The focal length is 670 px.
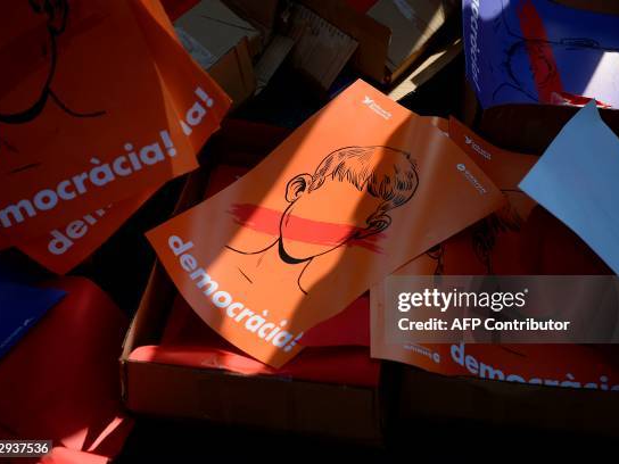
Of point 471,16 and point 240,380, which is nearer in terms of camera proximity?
point 240,380

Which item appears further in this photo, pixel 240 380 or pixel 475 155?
pixel 475 155

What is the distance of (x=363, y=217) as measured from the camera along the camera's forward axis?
1.02 m

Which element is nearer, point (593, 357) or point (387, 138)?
point (593, 357)

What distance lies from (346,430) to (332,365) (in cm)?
10

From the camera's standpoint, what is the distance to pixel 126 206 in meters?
1.06

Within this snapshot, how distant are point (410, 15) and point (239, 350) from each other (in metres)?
0.86

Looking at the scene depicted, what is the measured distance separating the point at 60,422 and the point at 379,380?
17.4 inches

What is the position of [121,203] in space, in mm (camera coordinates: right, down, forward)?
(-295, -45, 1055)

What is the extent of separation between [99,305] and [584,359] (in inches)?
27.8

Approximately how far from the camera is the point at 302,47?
1.47m

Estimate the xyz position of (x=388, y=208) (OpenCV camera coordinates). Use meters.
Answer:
(0.12, -0.04, 1.01)

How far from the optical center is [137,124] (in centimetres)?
103

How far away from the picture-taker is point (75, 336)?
3.22ft

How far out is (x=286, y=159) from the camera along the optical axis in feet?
3.59

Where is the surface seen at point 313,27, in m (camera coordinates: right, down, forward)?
(0.01, -0.44, 1.45)

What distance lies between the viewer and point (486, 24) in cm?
127

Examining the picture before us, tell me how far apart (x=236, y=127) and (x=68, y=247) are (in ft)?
1.13

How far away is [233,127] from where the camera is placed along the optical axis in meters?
1.17

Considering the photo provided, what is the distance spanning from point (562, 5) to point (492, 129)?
1.26 feet

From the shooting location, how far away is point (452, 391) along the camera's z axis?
910 mm
